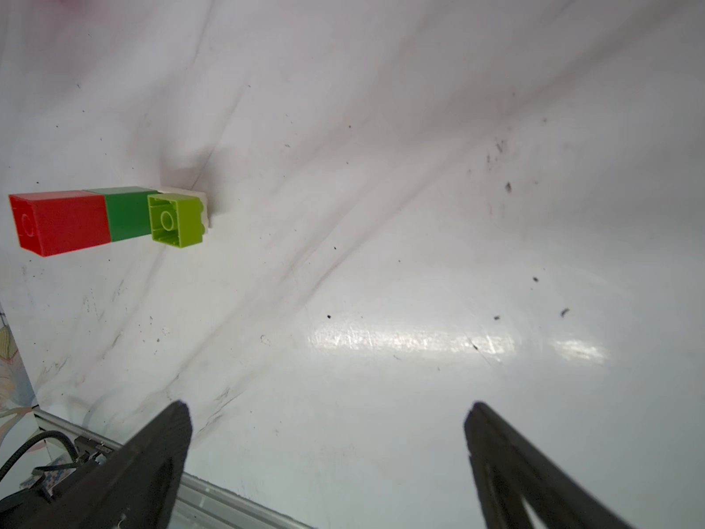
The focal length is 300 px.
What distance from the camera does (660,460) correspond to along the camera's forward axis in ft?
0.517

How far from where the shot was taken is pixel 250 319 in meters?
0.243

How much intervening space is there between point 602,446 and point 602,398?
2.6 cm

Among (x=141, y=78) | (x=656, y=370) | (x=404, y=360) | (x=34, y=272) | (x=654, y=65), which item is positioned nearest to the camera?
(x=654, y=65)

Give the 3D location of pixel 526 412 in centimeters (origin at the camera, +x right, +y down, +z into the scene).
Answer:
(9.5, 7.6, 17.6)

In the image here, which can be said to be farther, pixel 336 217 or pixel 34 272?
pixel 34 272

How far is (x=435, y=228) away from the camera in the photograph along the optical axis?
6.61 inches

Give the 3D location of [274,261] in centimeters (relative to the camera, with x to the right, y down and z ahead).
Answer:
(-5.9, -0.2, 21.7)

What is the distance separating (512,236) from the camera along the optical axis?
6.11 inches

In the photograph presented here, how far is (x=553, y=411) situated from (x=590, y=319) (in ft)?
0.170

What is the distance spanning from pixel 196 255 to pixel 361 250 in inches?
6.13

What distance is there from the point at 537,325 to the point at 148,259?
32.3 cm

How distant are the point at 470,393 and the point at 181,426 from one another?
0.158 meters

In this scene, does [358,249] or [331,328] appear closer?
[358,249]

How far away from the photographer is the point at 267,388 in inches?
10.09

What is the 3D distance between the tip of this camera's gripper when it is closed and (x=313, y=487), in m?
0.218

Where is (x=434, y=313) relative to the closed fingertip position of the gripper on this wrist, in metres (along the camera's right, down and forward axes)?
(0.056, -0.021, 0.084)

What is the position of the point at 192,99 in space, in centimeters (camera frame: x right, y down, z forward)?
(-12.0, -11.5, 20.9)

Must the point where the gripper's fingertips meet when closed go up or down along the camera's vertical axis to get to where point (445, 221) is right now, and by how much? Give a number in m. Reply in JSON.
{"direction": "up", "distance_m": 0.069}

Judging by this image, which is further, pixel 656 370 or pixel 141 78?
pixel 141 78

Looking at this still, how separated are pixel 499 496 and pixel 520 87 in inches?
5.80

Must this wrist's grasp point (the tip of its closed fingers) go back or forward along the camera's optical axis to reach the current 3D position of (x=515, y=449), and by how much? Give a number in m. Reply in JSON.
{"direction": "back", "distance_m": 0.018}

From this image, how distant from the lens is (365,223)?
0.182m

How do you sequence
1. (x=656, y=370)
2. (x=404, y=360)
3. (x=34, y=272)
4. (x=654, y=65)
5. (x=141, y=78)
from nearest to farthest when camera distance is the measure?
(x=654, y=65)
(x=656, y=370)
(x=404, y=360)
(x=141, y=78)
(x=34, y=272)

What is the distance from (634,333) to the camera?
148mm

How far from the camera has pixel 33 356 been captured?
0.492m

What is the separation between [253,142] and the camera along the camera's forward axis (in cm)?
19.8
